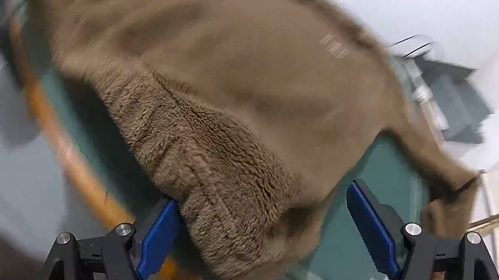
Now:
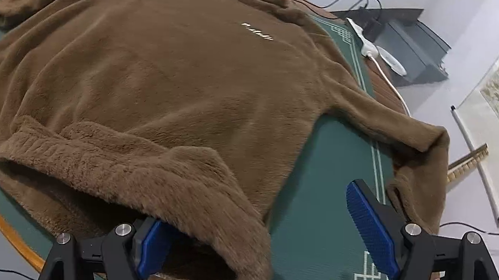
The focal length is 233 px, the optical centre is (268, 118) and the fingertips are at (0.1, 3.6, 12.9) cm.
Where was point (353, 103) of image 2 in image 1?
[408, 130]
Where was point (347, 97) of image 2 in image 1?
[405, 124]
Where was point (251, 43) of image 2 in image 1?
[330, 55]
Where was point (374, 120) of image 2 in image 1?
[422, 151]
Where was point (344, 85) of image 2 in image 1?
[402, 113]
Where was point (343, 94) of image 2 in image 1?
[401, 121]
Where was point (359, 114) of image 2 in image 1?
[411, 142]
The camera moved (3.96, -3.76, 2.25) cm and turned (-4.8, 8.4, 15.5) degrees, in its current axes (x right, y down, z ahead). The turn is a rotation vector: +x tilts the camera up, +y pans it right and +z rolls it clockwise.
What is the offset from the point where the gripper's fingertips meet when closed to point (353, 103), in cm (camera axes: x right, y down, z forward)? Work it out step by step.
Match in image 1: (408, 130)
Lens distortion: too large to triangulate
Depth ~ 32.2 cm
Right of the camera ~ 12.3 cm
Down from the camera ~ -2.2 cm
From the fingertips = (right, down, depth) - fingertips = (12.3, -2.2, 32.2) - (0.1, 3.6, 12.9) = (12.2, -5.8, 19.3) cm
If I closed now, would that point be between the fingertips? no
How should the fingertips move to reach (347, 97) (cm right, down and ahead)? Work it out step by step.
Match in image 1: (405, 124)
Lens distortion: too large to triangulate
Depth ~ 32.4 cm
Right of the camera ~ 11.5 cm
Down from the camera ~ -3.1 cm
From the fingertips = (right, down, depth) - fingertips = (11.5, -3.1, 32.4) - (0.1, 3.6, 12.9) = (11.4, -6.7, 19.5) cm
If I closed now, would that point be between the fingertips? no
